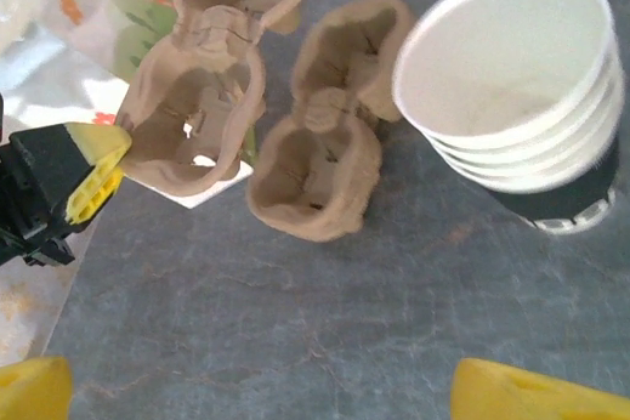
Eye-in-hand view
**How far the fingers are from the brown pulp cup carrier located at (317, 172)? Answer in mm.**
Approximately 343 millimetres.

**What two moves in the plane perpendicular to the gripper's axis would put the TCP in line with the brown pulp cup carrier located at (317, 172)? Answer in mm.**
Right 50 millimetres, then down 90 millimetres.

